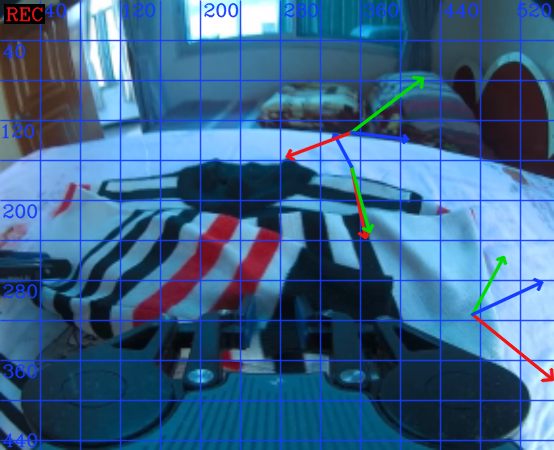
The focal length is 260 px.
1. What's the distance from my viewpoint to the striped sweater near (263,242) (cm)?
~20.3 cm
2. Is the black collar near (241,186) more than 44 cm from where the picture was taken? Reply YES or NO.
NO
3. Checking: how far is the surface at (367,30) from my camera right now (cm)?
~143.1 cm
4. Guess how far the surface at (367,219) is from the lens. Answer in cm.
~21.9 cm
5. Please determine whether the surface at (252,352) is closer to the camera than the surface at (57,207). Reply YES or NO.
YES
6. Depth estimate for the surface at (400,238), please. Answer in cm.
~20.0 cm
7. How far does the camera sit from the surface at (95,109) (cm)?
~193.4 cm
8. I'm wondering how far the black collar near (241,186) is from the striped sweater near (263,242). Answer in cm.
~8.9 cm
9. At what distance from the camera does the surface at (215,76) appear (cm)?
~156.2 cm
